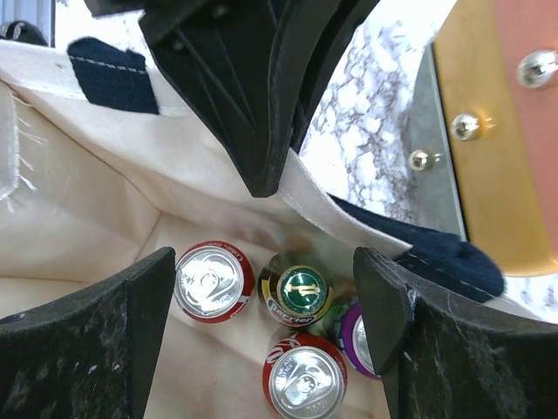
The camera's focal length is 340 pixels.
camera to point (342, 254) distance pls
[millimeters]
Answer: 301 millimeters
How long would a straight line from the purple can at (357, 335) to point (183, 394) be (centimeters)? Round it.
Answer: 14 centimeters
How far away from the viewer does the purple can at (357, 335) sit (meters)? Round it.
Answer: 0.25 meters
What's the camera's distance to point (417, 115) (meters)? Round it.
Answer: 0.36 meters
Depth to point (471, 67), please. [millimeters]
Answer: 266 millimeters
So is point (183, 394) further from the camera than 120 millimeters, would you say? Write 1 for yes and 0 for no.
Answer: 1
